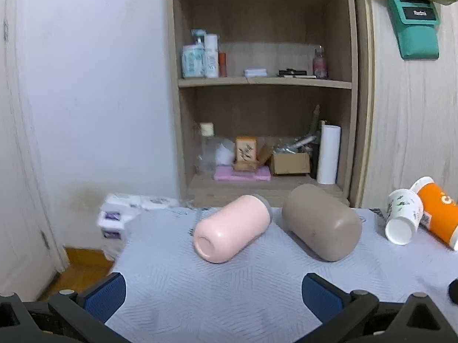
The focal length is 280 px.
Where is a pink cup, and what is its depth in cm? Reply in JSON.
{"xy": [220, 235], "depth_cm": 33.1}
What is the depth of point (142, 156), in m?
1.152
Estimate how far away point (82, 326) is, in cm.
7.0
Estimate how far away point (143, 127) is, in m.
1.091
